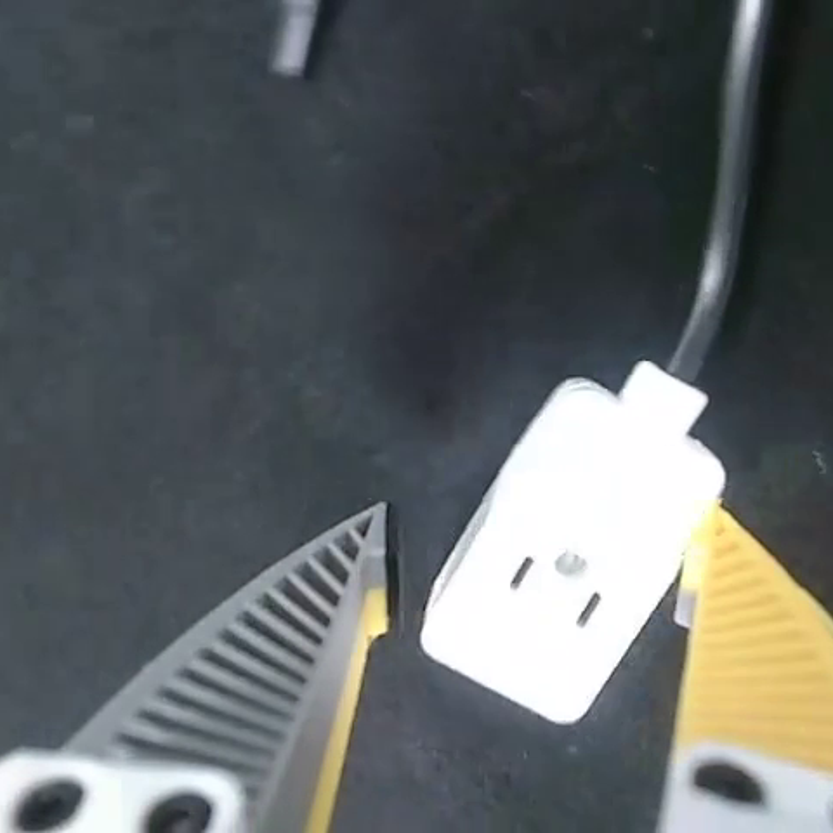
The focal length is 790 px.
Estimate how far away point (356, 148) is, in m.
0.124
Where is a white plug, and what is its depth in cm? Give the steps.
Pixel: (564, 559)
Edge pixels: (489, 686), (675, 378)
Apparent span = √((675 − 489)² + (686 − 378)²) = 360 px
Actual span ≈ 5.4 cm
Depth = focal length × actual span ÷ apparent span = 790 × 5.4 ÷ 360 = 11.8 cm
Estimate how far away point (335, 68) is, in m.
0.121
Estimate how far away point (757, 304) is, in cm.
12.2
